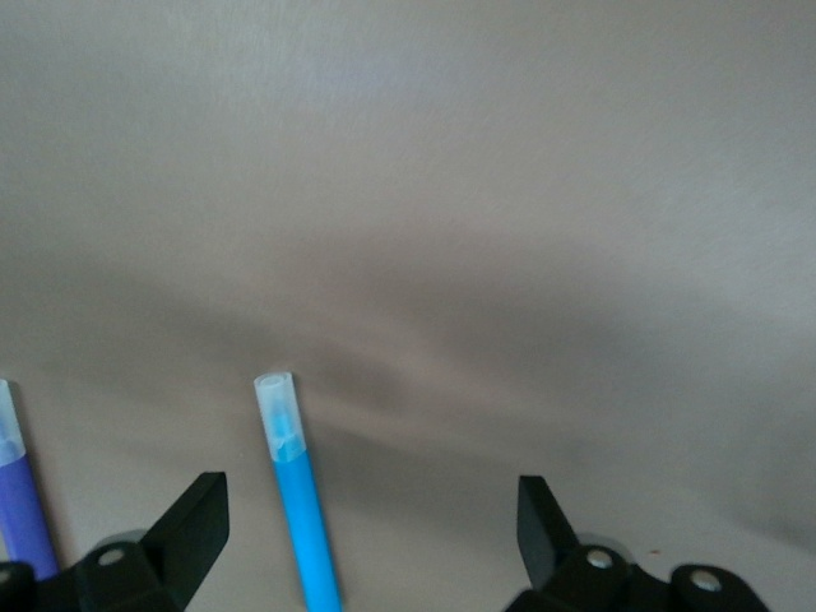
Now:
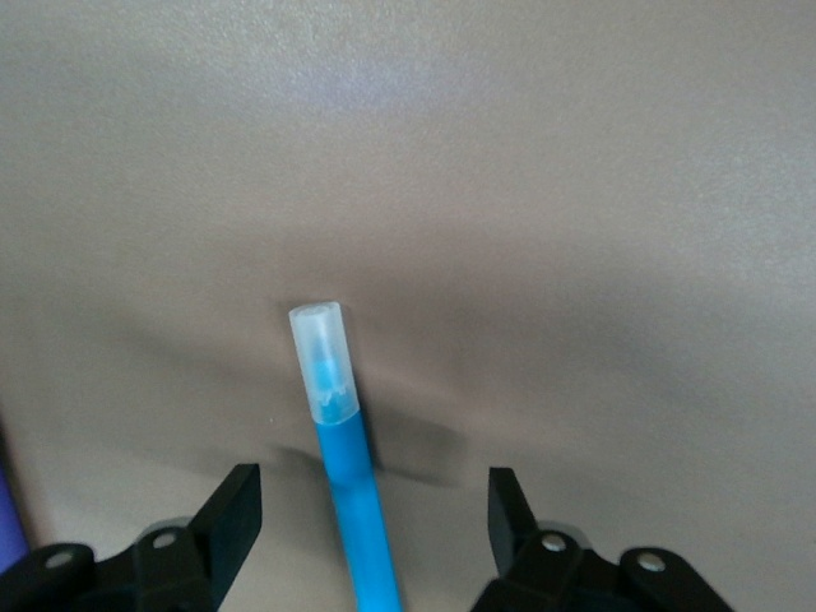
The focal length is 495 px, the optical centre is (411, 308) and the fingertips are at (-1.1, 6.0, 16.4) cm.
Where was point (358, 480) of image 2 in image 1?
[305, 500]
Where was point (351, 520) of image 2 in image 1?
[300, 534]
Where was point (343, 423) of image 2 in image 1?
[293, 460]
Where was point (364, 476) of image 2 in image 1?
[310, 497]
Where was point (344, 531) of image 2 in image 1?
[296, 543]
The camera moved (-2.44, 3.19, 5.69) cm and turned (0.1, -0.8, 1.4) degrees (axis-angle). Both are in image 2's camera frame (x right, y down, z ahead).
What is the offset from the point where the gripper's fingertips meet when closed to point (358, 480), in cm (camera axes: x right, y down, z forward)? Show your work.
In image 1: (305, 500)
Lens distortion: small
With the camera's turn undone = (305, 500) rotated by (-0.1, 0.8, -1.4) degrees = (317, 503)
Disparity in x = 317 − 358 = -41 px
Pixels from centre = 317 − 411 = -94 px
Depth = (focal length × move right − pixels from centre × move ahead) ÷ disparity = (495 × (-2.44) − (-94) × 5.69) ÷ (-41) = (-1207.8 − (-534.86)) ÷ (-41) = -672.94 ÷ (-41) = 16.4 cm
Right of the camera = (x − centre x) × depth ÷ focal length = (358 − 411) × 16.4 ÷ 495 = -1.8 cm
Down from the camera = (y − centre y) × depth ÷ focal length = (480 − 308) × 16.4 ÷ 495 = 5.7 cm
From the fingertips = (right, down, depth) − fingertips = (-1.8, 5.7, 16.4) − (-1.1, 6.0, 16.4) = (-0.7, -0.3, 0.0) cm
Between the fingers? yes
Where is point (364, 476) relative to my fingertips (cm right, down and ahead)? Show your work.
In image 1: (310, 497)
Lens distortion: small
With the camera's turn undone = (310, 497) rotated by (-0.1, 0.8, -1.4) degrees = (322, 500)
Disparity in x = 322 − 364 = -42 px
Pixels from centre = 322 − 411 = -89 px
Depth = (focal length × move right − pixels from centre × move ahead) ÷ disparity = (495 × (-2.44) − (-89) × 5.69) ÷ (-42) = (-1207.8 − (-506.41)) ÷ (-42) = -701.39 ÷ (-42) = 16.7 cm
Right of the camera = (x − centre x) × depth ÷ focal length = (364 − 411) × 16.7 ÷ 495 = -1.6 cm
Down from the camera = (y − centre y) × depth ÷ focal length = (476 − 308) × 16.7 ÷ 495 = 5.7 cm
From the fingertips = (right, down, depth) − fingertips = (-1.6, 5.7, 16.7) − (-1.1, 6.0, 16.4) = (-0.5, -0.3, 0.3) cm
Between the fingers? yes
